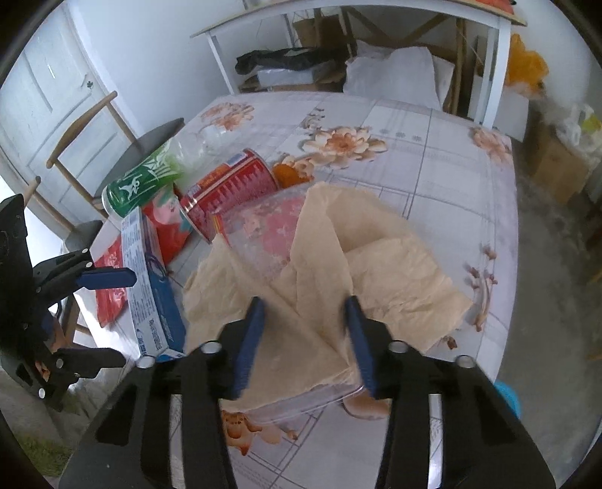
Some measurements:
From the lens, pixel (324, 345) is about 11 cm away.
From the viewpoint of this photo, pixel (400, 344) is 8 cm away.
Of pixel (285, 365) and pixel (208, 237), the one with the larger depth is pixel (208, 237).
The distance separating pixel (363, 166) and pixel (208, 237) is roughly 18 cm.
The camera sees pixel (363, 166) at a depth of 25 cm.
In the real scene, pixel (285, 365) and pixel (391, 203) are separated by 18 cm, point to point.
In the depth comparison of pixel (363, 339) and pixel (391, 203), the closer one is pixel (363, 339).
